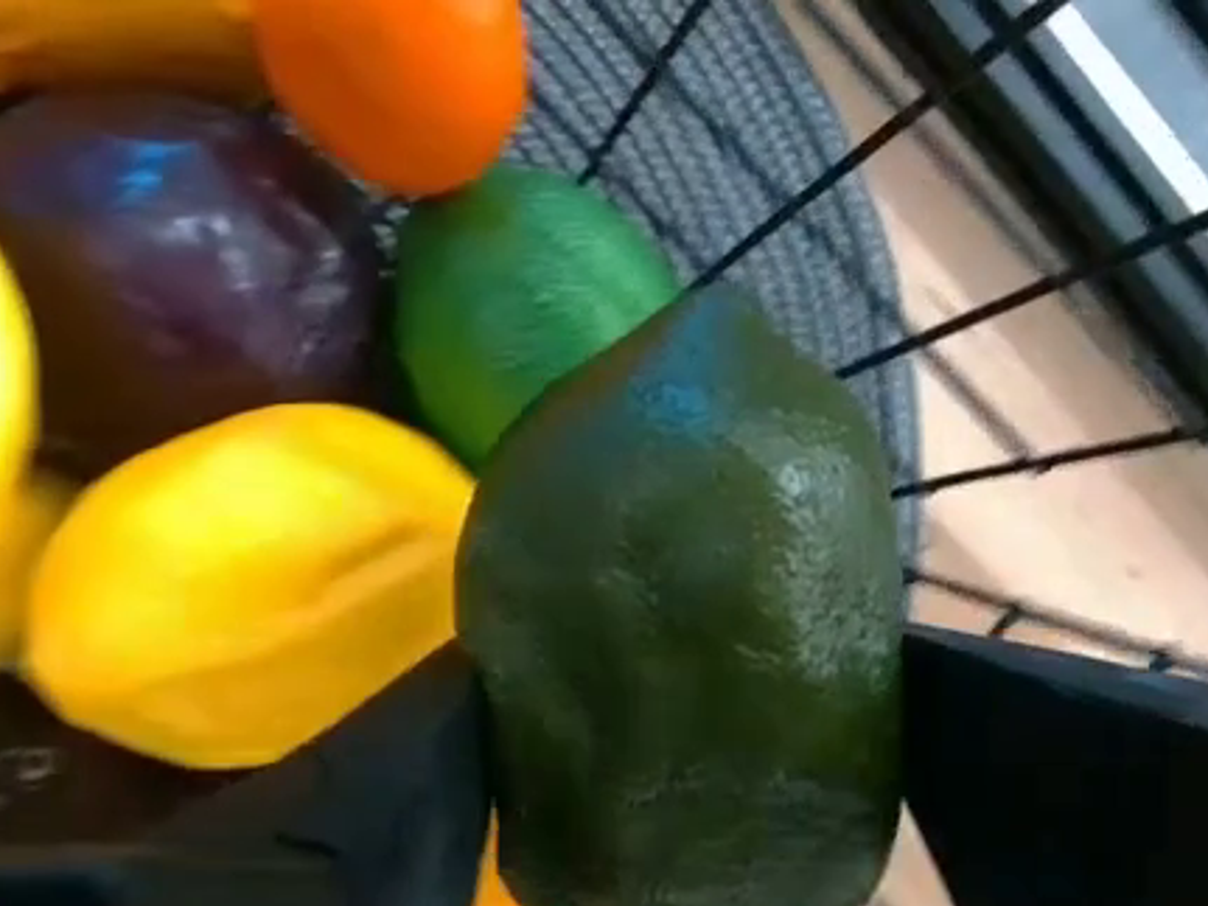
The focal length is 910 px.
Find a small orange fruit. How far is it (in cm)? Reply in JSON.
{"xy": [393, 79], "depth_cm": 13.3}
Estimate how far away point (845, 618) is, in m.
0.08
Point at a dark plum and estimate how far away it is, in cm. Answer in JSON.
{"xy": [172, 239], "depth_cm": 13.3}
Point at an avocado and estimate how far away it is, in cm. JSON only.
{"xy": [679, 632], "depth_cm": 8.3}
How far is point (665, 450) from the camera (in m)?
0.08
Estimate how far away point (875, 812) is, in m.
0.09
